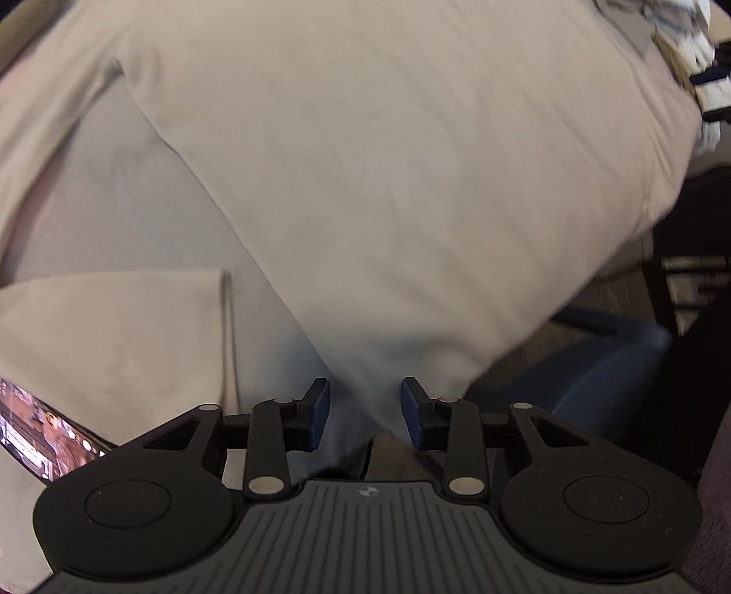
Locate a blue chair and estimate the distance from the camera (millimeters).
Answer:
[594, 379], 223 millimeters

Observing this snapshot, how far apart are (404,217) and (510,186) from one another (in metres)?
0.069

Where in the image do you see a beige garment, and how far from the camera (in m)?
[389, 182], 0.160 m

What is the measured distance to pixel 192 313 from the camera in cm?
15.0

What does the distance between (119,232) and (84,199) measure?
3.6 centimetres

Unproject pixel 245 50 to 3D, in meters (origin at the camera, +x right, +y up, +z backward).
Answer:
(-0.069, 0.145, -0.143)

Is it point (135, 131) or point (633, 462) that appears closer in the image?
point (633, 462)

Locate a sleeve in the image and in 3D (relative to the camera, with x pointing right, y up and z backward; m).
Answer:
(114, 343), at (-0.133, -0.019, -0.142)

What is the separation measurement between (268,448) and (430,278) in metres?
0.117

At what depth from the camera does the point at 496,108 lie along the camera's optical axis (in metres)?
0.171

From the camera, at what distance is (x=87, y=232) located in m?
0.137

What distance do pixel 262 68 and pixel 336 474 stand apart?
0.230 metres

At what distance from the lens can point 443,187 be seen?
0.165m

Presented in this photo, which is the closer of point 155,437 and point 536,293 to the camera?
point 155,437

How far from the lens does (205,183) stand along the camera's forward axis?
0.482 feet

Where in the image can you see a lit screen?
(46, 438)

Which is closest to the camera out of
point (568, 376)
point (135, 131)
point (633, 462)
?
point (633, 462)

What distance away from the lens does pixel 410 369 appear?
0.563ft

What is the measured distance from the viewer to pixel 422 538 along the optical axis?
0.155 feet

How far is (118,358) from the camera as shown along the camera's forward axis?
0.143 metres

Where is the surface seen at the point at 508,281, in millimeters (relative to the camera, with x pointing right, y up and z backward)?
(78, 14, -178)
